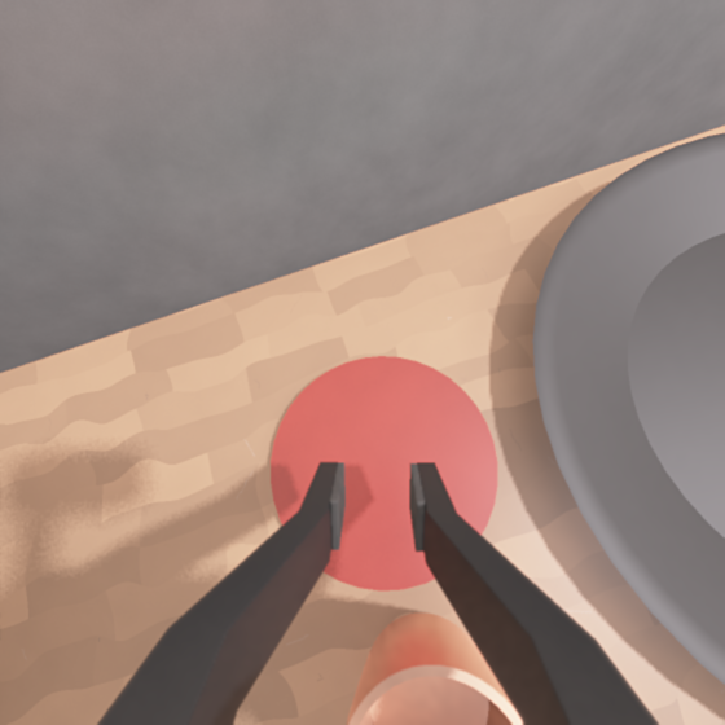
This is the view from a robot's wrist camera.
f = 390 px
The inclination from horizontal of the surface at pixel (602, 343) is 22°.
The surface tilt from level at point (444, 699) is 0°.
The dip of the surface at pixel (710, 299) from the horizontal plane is 0°.
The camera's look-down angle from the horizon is 69°.
